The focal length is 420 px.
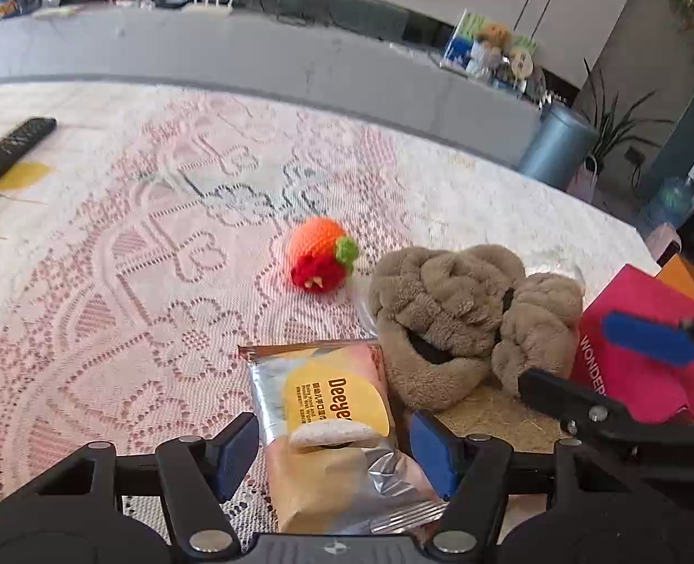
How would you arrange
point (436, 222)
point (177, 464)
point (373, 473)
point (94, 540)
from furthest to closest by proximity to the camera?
1. point (436, 222)
2. point (373, 473)
3. point (177, 464)
4. point (94, 540)

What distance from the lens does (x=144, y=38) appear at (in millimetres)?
1327

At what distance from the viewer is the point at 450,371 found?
0.21 metres

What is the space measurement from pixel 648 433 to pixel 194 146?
42.0 cm

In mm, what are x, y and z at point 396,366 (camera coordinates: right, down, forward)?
(26, 44, 213)

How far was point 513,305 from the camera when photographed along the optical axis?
211 mm

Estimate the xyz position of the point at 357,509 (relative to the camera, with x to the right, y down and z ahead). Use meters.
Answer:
(0.005, 0.094, 0.153)

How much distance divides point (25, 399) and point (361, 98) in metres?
1.65

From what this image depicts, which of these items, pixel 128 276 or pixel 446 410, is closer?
pixel 446 410

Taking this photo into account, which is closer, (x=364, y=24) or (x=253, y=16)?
(x=253, y=16)

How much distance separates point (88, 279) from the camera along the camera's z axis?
9.47 inches

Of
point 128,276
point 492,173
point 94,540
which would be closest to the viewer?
point 94,540

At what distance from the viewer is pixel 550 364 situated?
7.53 inches

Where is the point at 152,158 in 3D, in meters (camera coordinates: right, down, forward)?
(-0.184, -0.122, 0.354)

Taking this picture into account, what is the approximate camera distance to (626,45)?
1.50 metres

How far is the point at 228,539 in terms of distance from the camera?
0.185ft

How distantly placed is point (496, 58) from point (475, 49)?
4.03 inches

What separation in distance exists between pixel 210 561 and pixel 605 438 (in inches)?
4.76

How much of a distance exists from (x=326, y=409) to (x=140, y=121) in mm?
389

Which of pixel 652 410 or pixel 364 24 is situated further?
pixel 364 24

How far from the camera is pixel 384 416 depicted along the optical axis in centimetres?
18.4

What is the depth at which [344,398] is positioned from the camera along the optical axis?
7.67 inches

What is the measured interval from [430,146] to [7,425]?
21.82 inches
